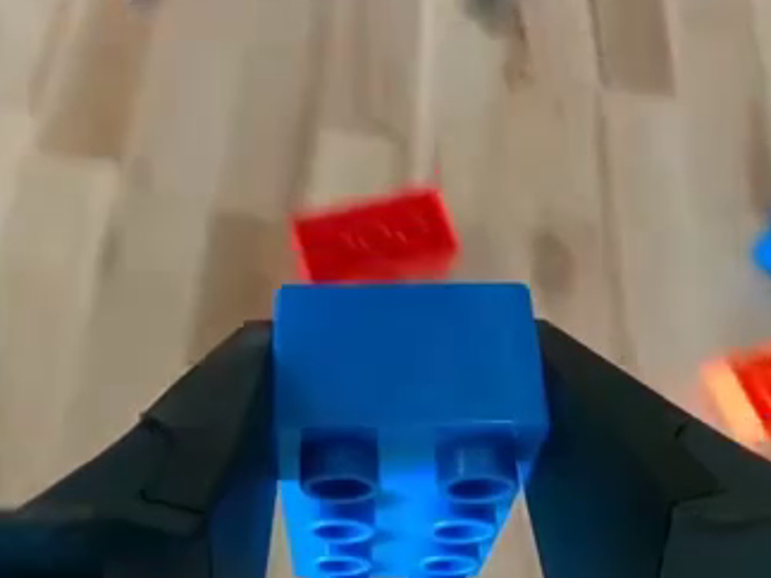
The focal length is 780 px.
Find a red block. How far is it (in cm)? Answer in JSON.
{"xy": [375, 242], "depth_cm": 31.9}
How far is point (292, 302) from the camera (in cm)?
9.4
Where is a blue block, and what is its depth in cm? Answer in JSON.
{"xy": [406, 361], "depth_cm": 9.0}
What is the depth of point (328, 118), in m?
0.37
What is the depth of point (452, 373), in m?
0.09
